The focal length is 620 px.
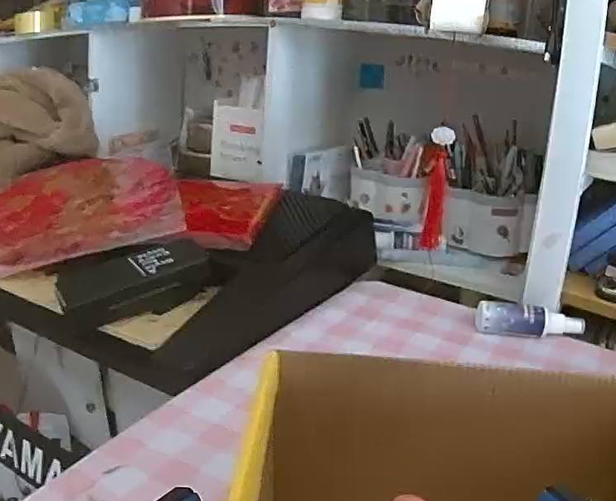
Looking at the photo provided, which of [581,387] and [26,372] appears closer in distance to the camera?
[581,387]

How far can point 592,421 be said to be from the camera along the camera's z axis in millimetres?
334

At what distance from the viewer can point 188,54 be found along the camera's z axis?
3.884 feet

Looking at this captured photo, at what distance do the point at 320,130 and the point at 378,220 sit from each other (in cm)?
18.2

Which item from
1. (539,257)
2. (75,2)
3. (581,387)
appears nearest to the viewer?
(581,387)

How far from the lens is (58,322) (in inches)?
23.88

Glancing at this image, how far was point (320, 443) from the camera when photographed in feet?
1.182

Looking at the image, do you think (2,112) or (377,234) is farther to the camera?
(2,112)

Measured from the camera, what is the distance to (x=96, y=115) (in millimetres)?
1050

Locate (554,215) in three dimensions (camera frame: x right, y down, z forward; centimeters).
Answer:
(25.6, -4.2, 61.2)

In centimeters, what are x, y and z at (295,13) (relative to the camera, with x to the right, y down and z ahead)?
(-2.2, -32.7, 81.0)

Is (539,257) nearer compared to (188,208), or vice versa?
(539,257)

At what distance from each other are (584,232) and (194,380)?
465 mm

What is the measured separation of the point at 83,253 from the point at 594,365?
564mm

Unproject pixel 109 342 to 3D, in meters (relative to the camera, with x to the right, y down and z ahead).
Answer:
(-0.194, 0.084, 0.575)

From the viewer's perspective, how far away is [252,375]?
0.527 meters

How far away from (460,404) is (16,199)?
0.731 meters

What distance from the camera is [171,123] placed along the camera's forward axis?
1.196 m

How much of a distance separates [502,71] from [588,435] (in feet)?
2.221

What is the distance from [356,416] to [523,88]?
0.681 meters

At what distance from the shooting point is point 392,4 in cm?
77.7

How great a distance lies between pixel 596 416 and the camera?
332 mm

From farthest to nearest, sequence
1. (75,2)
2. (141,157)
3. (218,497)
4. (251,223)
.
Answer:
(75,2) → (141,157) → (251,223) → (218,497)
